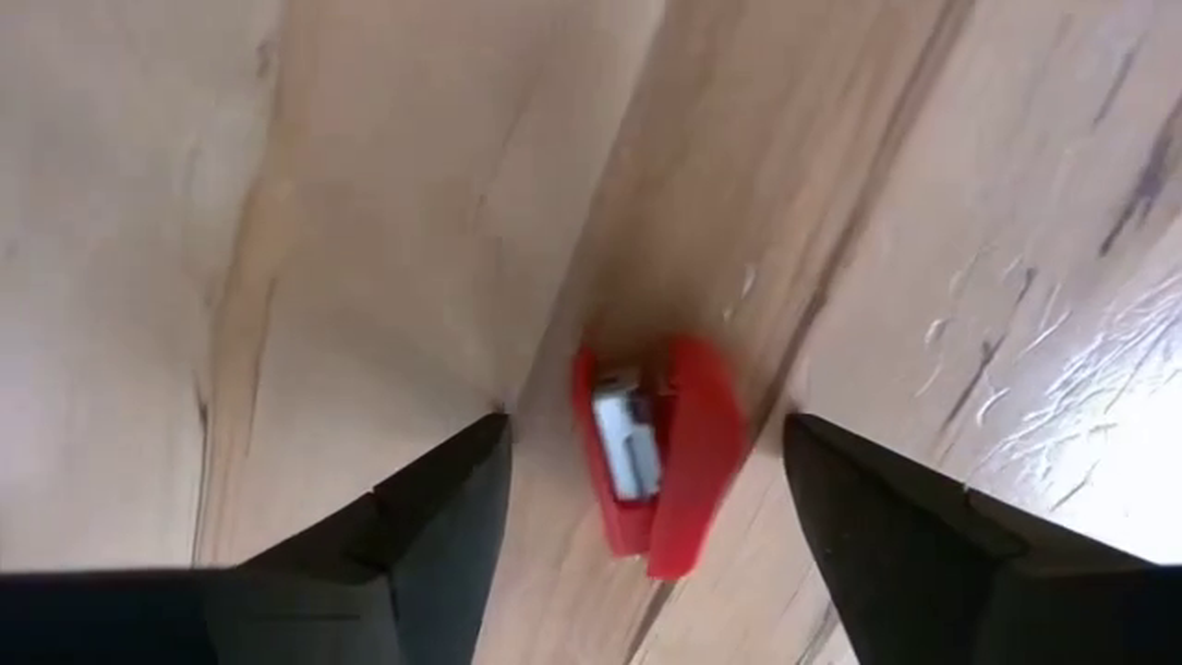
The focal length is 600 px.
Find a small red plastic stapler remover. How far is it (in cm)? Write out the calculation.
Location: (662, 423)
Opposite edges: (592, 473), (746, 434)
Apparent size = sqrt((746 - 592)**2 + (473 - 434)**2) = 159 px
Physical size ~ 2.7 cm
Distance from the camera = focal length * physical size / apparent size = 600 * 2.7 / 159 = 10.2 cm
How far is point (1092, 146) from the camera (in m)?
0.094
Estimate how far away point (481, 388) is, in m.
0.108
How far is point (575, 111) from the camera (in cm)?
9.1
